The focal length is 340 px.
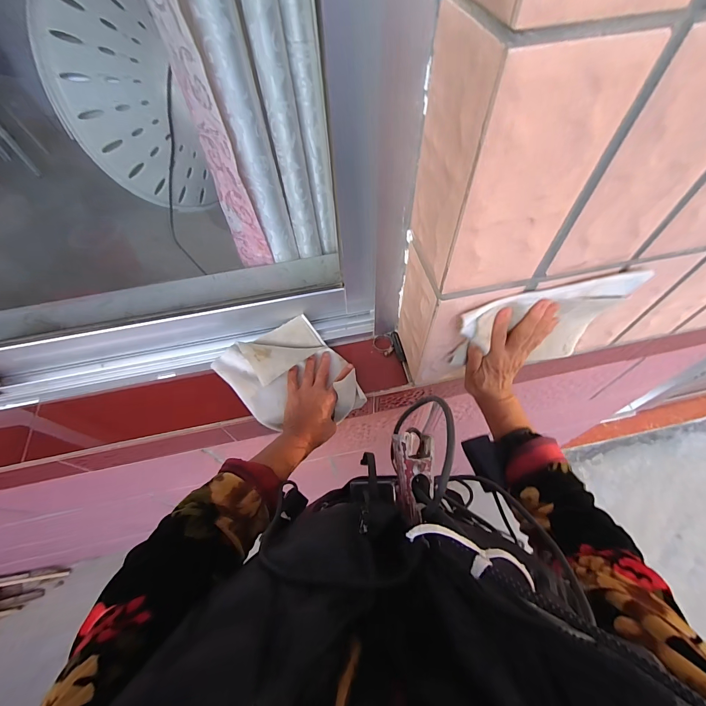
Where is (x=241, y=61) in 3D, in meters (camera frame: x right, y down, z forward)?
(-0.136, -0.354, 0.413)

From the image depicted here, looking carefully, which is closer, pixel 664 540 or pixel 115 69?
pixel 115 69

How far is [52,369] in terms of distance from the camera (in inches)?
24.23

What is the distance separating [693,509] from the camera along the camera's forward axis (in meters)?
1.23

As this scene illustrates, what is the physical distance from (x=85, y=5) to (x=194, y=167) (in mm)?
261

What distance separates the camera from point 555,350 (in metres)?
0.49

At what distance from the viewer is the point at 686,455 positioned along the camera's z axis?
51.66 inches

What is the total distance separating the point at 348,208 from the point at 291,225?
0.25m

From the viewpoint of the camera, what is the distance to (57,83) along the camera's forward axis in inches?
22.05

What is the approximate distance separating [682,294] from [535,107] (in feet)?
1.38

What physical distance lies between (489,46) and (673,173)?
20.0 cm

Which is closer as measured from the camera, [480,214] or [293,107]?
[480,214]

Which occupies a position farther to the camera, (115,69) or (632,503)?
(632,503)

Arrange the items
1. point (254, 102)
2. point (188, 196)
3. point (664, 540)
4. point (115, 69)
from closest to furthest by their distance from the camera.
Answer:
1. point (254, 102)
2. point (115, 69)
3. point (188, 196)
4. point (664, 540)

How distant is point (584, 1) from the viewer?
0.563ft

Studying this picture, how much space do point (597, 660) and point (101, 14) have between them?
3.094 feet

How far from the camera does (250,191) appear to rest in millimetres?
546

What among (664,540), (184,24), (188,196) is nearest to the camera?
(184,24)

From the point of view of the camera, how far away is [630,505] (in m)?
1.25

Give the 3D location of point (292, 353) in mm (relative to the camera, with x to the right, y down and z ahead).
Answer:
(-95, 1, 535)

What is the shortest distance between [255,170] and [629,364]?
0.76 m

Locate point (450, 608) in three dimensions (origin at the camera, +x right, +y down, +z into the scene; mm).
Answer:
(53, 139, 185)

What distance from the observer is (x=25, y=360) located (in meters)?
0.57
